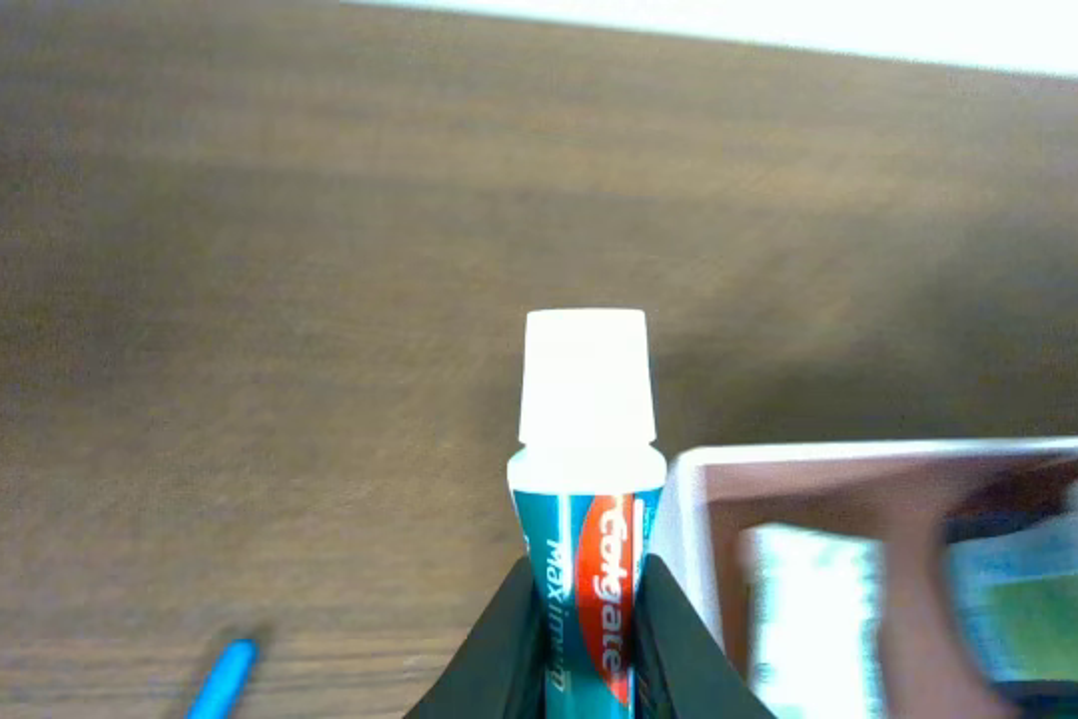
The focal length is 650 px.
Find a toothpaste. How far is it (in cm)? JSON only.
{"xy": [587, 468], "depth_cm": 8.1}
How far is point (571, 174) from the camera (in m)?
0.379
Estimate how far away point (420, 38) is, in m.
0.410
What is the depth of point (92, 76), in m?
0.373
